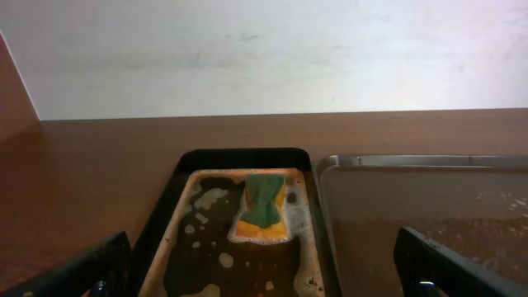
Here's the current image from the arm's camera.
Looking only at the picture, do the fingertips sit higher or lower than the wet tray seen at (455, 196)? lower
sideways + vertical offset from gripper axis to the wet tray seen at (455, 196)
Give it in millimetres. 255 millimetres to the right / 140 millimetres down
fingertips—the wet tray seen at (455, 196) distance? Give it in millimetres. 364 millimetres
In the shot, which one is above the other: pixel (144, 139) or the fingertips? pixel (144, 139)
